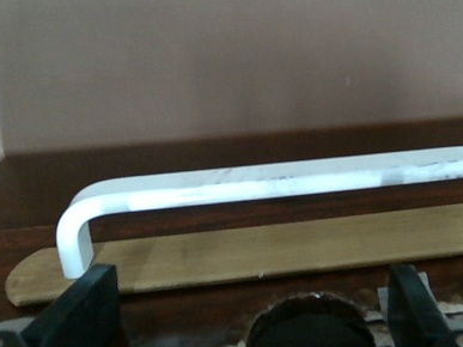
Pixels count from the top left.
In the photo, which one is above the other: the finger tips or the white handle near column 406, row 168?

The white handle near column 406, row 168.

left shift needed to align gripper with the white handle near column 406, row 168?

No.

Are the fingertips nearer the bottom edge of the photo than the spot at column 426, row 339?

No.

